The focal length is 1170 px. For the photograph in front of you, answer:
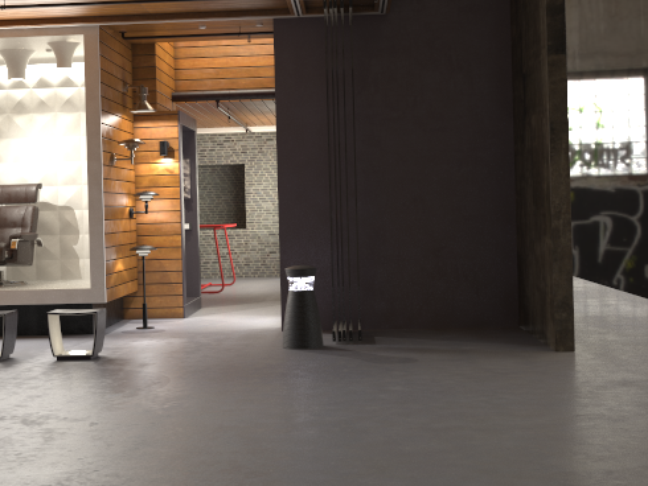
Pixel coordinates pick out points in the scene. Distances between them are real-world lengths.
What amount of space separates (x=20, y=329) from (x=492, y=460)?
711cm

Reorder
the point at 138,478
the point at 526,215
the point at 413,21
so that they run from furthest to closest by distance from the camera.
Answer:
the point at 413,21
the point at 526,215
the point at 138,478

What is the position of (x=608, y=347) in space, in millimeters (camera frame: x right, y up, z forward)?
(2260, -833, 9456)

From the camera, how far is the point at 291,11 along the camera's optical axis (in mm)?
10723

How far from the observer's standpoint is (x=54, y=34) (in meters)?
11.2

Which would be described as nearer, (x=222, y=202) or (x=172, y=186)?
(x=172, y=186)

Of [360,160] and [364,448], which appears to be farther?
[360,160]

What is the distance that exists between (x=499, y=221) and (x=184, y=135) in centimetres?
459

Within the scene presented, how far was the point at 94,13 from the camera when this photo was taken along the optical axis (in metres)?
10.8

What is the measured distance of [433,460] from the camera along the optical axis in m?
5.43

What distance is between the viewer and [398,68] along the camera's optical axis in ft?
36.8

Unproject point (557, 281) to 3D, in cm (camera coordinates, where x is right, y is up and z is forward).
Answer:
(182, -30, 926)

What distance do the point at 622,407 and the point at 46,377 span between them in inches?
161

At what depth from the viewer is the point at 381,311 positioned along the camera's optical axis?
11304 mm

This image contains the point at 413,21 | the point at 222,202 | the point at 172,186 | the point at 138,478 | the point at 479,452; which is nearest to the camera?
the point at 138,478

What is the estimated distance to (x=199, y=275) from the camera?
14210 millimetres

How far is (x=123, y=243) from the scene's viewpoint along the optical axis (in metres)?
12.2

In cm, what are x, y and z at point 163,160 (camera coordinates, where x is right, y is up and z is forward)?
(-178, 92, 1289)

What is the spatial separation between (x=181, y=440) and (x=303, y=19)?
615 cm

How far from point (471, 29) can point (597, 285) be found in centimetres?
636

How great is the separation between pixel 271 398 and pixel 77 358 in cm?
271

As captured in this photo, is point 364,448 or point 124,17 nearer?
point 364,448

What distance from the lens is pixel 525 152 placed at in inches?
413
